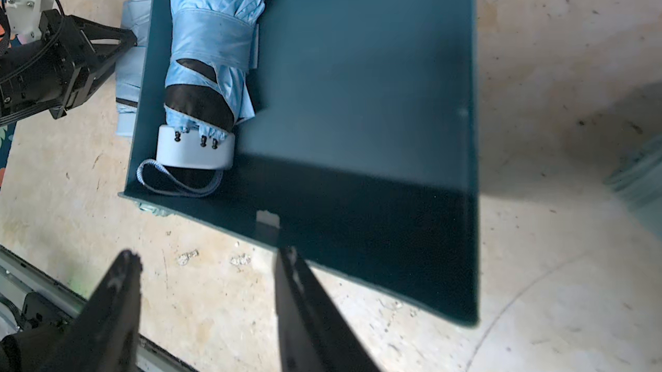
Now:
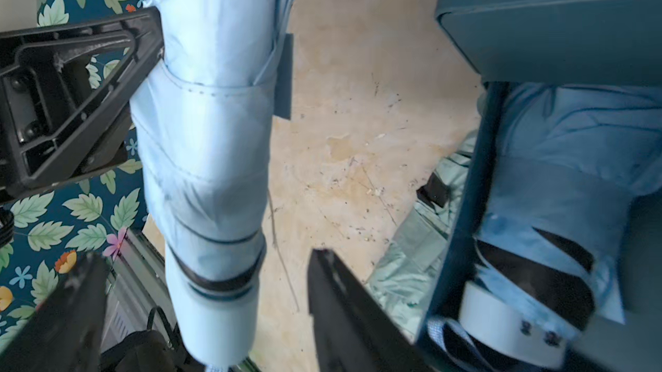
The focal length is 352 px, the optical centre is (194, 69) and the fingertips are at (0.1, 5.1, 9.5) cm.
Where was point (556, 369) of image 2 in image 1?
[227, 167]
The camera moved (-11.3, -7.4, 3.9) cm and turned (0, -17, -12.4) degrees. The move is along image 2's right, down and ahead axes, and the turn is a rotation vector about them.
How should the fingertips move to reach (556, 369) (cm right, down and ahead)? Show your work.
Same point in image 1: (227, 167)
Lens distortion: small
With the camera's turn undone = (227, 167) rotated by (0, 17, 12.4) degrees = (314, 190)
Shift in x = 314 - 556 = -242 px
Pixels from centre = 314 - 194 = 120 px
Depth = (focal length · move right - pixels from centre · move ahead) / shift = (352 · (-11.3) - 120 · 3.9) / (-242) = (-3977.6 - 468) / (-242) = -4445.6 / (-242) = 18.4 cm
Right of the camera ≈ 19.0 cm
Down from the camera ≈ 14.7 cm
From the fingertips = (right, down, depth) - fingertips = (19.0, 14.7, 18.4) - (0.1, 5.1, 9.5) = (18.9, 9.6, 8.9) cm
Would the fingertips close on that exact spot? no
